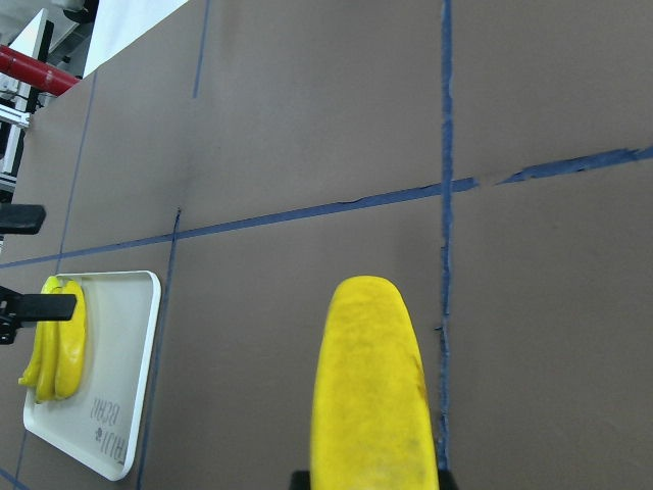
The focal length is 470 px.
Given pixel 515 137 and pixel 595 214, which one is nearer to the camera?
pixel 595 214

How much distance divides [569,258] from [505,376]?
0.293ft

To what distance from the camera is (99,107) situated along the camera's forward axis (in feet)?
3.042

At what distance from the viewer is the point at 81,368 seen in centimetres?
72.7

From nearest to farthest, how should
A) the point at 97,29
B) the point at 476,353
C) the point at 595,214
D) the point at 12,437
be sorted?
1. the point at 595,214
2. the point at 476,353
3. the point at 12,437
4. the point at 97,29

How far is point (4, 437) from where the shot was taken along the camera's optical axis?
890 mm

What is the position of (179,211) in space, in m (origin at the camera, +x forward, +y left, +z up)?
(0.646, 0.204, 0.043)

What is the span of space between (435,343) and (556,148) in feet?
0.542

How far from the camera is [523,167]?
0.342 m

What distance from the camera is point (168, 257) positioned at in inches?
25.14

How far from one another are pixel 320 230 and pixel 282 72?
0.712 feet

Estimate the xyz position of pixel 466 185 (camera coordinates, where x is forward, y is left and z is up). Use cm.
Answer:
(36.9, -10.9, 4.6)

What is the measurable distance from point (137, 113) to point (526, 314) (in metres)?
0.721

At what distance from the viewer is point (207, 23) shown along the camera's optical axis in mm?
707

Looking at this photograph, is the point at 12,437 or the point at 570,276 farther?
the point at 12,437

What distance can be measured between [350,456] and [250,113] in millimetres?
521

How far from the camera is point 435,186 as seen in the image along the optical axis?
38.8 cm

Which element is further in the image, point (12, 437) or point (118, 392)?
point (12, 437)

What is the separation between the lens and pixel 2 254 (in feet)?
3.773

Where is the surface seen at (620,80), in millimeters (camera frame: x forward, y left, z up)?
(312, -195, 108)

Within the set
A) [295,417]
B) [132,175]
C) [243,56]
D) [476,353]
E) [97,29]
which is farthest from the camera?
[97,29]

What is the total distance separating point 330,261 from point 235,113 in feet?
0.892

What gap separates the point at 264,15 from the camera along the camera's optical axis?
0.609 m
